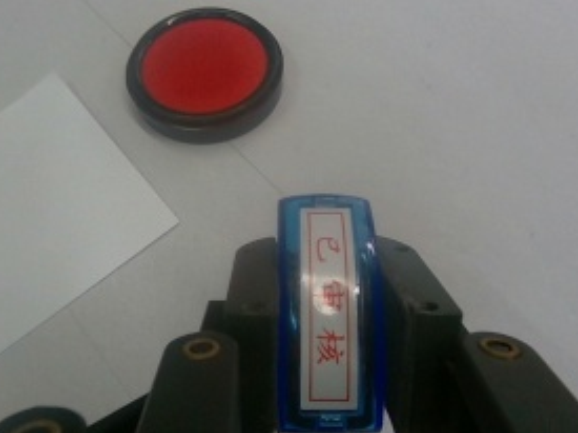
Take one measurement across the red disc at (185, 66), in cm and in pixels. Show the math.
Physical size ≈ 5.5 cm
Opposite edges: (141, 66), (265, 66)
Size in the image = 265 - 141 = 124 px
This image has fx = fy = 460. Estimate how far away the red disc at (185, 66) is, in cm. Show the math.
Depth = focal length * physical size / size in the image = 460 * 5.5 / 124 = 20.4 cm
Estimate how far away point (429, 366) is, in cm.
7.3
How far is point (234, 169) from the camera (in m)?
0.192
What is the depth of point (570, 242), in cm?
17.5
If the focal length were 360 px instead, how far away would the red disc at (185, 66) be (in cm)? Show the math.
Depth = focal length * physical size / size in the image = 360 * 5.5 / 124 = 16.0 cm
